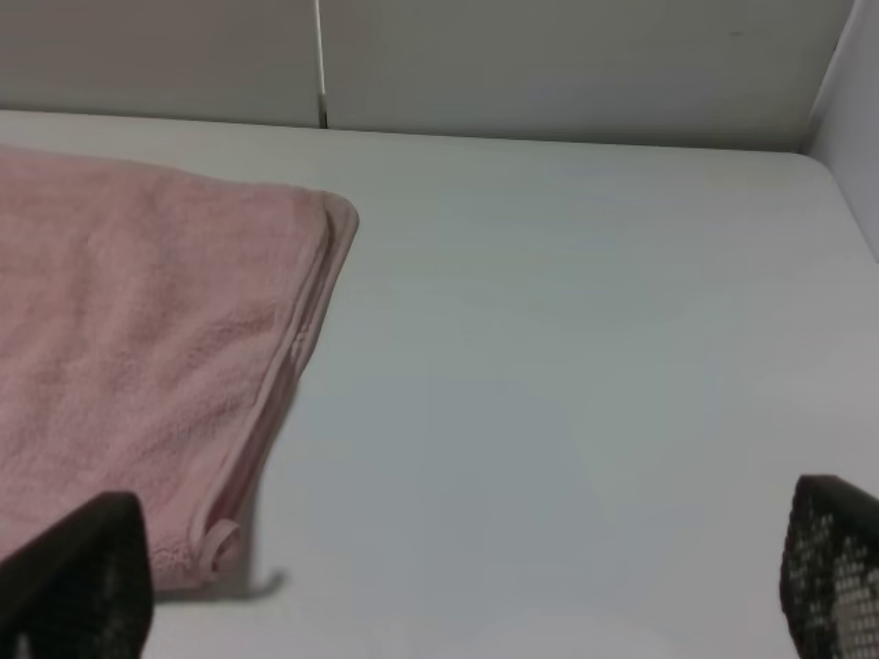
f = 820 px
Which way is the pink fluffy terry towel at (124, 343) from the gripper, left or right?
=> left
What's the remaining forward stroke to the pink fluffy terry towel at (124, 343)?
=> 12.9 in
